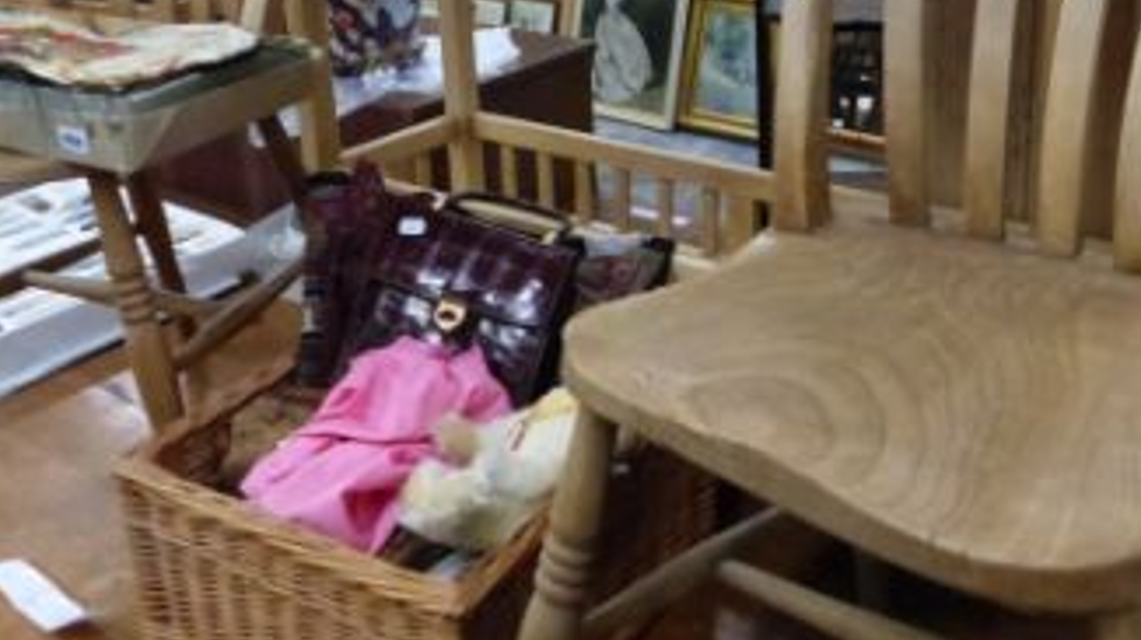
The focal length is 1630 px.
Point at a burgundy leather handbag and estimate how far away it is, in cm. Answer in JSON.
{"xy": [439, 281], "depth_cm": 151.9}
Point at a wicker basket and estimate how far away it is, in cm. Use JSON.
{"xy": [348, 596], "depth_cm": 120.3}
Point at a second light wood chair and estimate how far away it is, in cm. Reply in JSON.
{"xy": [978, 302], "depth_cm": 113.6}
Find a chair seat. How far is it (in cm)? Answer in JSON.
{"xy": [936, 403], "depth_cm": 100.9}
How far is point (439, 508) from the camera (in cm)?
125.2
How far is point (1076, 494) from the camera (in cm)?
92.3
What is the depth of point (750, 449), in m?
0.968
